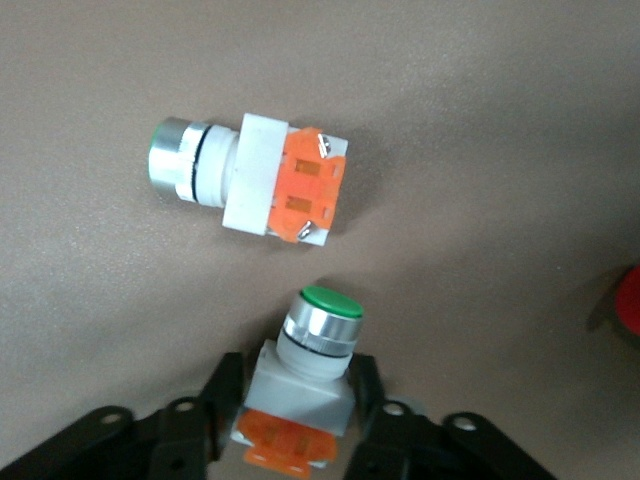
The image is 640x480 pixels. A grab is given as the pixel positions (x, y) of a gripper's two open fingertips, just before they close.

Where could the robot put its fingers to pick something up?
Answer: [[237, 252], [268, 94]]

